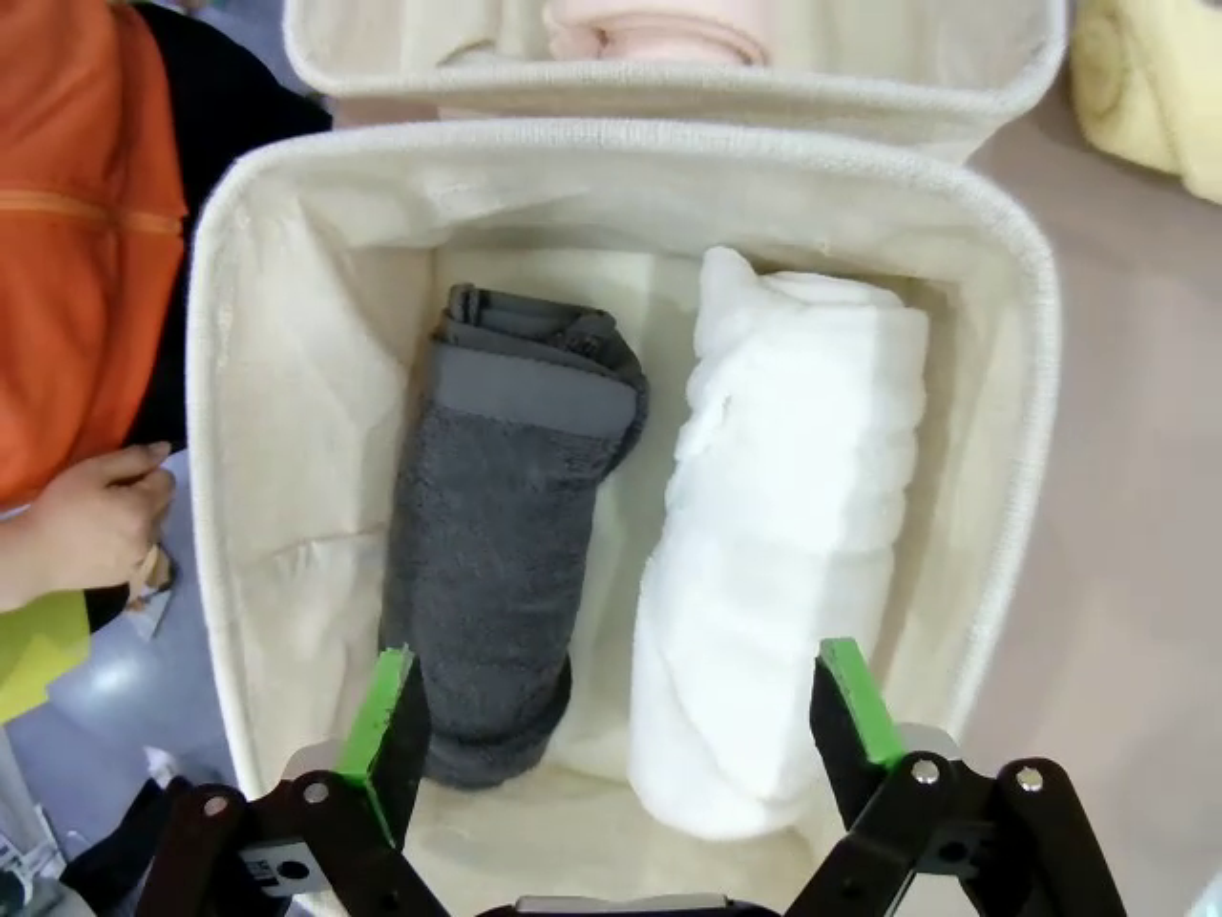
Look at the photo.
The dark grey towel seen at column 537, row 405 is approximately 7 cm in width.
The dark grey towel seen at column 537, row 405 lies at roughly 22 cm from the camera.
The depth of the yellow towel seen at column 1142, row 56 is 15 cm.
